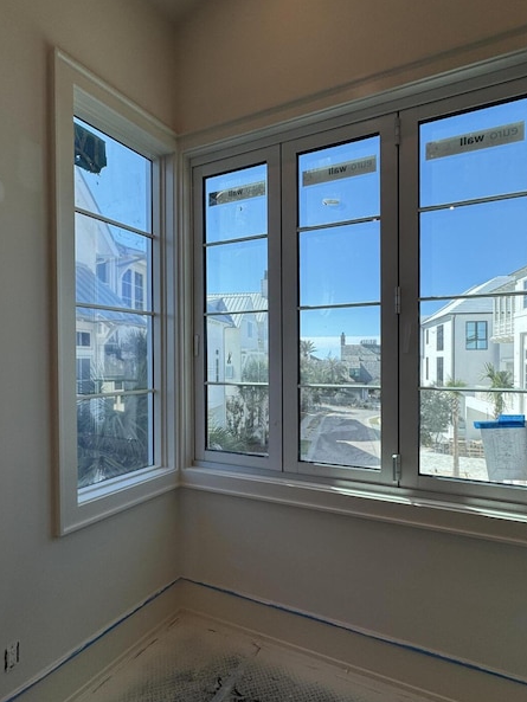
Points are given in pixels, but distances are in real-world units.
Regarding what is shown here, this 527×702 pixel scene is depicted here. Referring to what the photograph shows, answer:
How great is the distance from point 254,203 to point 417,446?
1.43 meters

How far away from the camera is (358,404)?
1928 millimetres

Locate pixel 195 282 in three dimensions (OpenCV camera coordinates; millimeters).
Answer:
(-365, -372, 2390)

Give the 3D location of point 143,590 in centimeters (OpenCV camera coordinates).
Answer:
(-58, 118, 210)

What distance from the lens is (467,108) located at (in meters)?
1.71

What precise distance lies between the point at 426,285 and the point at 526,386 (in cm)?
55

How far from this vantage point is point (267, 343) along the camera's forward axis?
2.17m

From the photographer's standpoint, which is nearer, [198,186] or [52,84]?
[52,84]

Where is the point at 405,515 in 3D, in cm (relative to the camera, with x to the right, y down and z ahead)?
(59, 68, 171)

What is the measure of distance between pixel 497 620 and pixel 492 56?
6.90ft

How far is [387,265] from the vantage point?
1844 millimetres

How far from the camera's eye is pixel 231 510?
7.12ft

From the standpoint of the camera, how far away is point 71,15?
180cm

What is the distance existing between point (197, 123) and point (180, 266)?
0.73 metres

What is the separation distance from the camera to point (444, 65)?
1657 millimetres

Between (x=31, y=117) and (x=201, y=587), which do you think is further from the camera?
(x=201, y=587)

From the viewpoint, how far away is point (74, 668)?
5.69 ft

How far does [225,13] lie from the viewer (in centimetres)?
218

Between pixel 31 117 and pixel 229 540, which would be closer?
pixel 31 117

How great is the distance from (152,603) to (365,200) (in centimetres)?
220

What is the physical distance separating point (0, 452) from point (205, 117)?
71.2 inches
